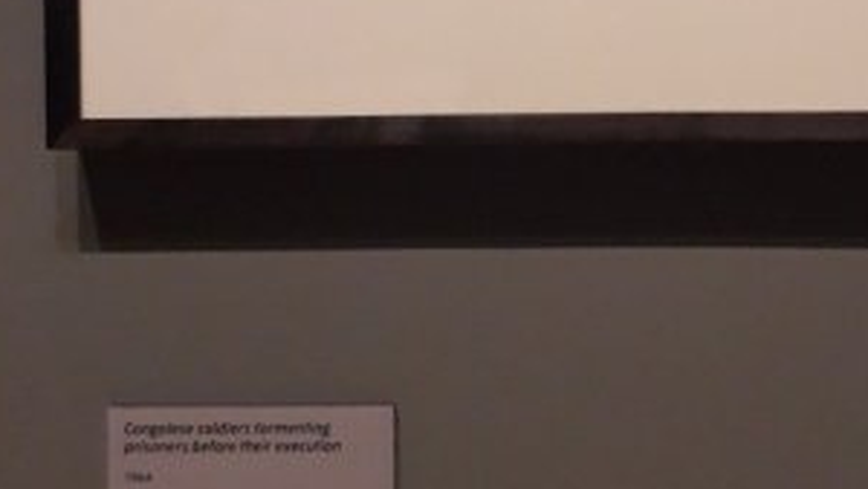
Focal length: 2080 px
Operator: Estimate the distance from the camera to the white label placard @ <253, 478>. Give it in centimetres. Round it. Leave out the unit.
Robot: 109
